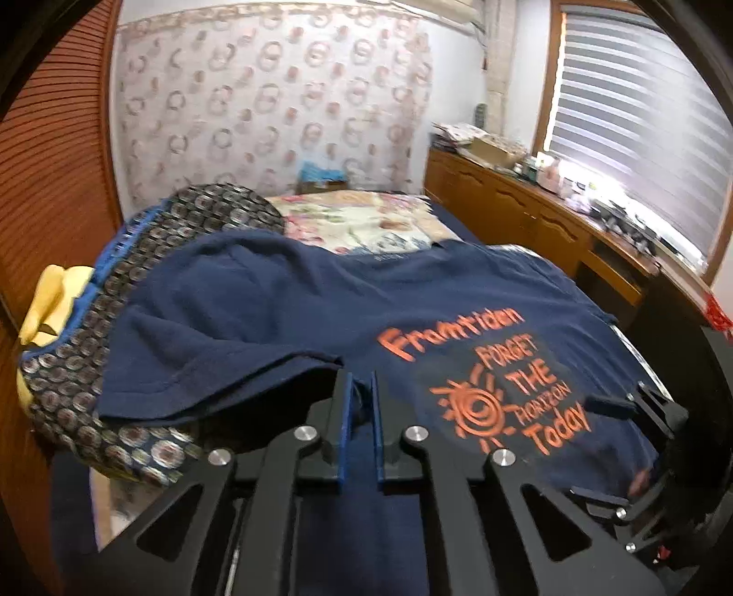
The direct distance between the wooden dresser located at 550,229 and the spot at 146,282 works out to 1.618 m.
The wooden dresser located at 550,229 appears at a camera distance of 1.231 m.
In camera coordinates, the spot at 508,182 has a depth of 1.427 m.
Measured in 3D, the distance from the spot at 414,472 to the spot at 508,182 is 1.788 m.
